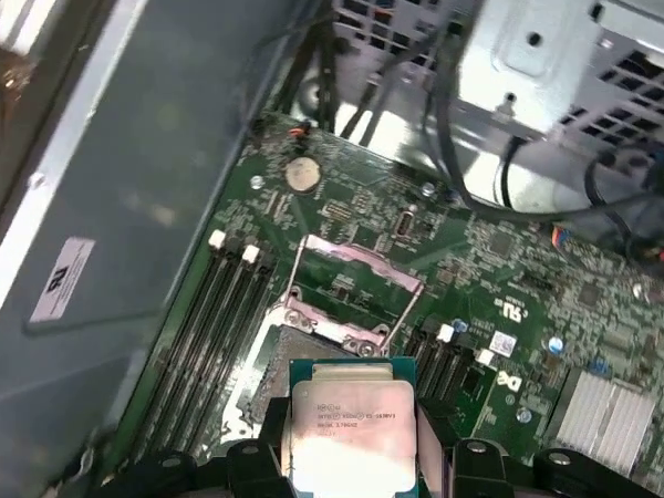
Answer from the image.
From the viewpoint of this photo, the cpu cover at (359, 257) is 0.258 m away.
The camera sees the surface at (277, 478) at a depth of 0.095 m.
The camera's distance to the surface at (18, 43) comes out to 0.291 m.
